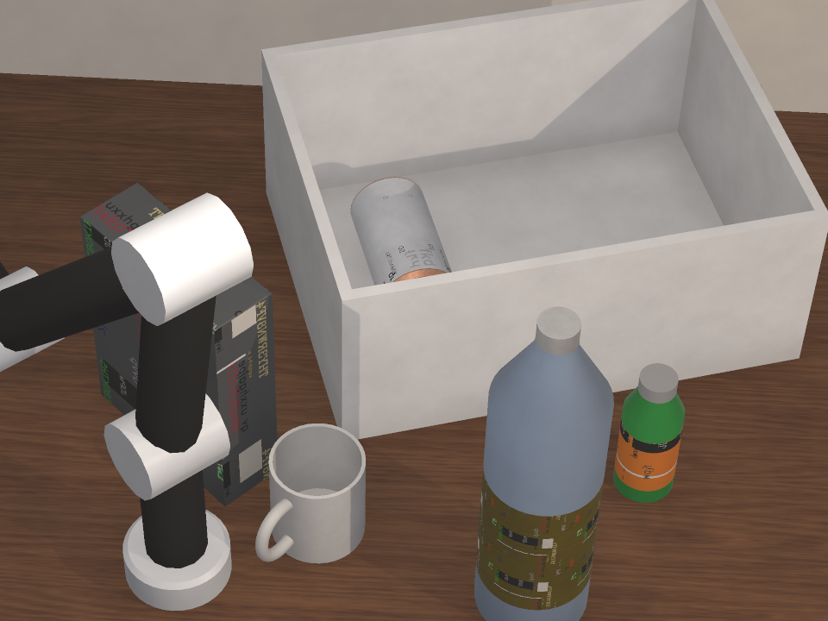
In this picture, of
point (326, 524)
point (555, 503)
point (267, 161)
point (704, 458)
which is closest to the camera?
point (555, 503)

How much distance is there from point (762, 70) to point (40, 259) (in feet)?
2.496

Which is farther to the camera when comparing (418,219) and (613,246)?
(418,219)

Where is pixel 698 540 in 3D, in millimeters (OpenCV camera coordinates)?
(225, 182, 1786)

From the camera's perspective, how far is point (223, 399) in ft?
5.596

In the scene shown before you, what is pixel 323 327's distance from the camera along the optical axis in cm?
184.1

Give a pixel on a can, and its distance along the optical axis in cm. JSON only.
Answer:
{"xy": [398, 231], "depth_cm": 191.6}

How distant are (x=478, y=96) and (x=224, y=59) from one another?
38.1 cm

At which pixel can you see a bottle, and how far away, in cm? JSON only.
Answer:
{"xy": [542, 477], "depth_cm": 157.2}

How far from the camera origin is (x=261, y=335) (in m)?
1.692

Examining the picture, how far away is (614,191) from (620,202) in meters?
0.014

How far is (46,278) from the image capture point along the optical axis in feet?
5.205

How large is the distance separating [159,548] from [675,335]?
0.464m

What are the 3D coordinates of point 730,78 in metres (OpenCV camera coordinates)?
(0.273, -0.200, 1.938)

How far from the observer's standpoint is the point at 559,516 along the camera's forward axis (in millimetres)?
1606

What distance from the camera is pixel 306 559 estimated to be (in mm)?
1760

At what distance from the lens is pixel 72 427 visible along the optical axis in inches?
72.83

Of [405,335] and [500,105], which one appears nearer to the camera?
[405,335]

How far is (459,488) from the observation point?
1816 mm
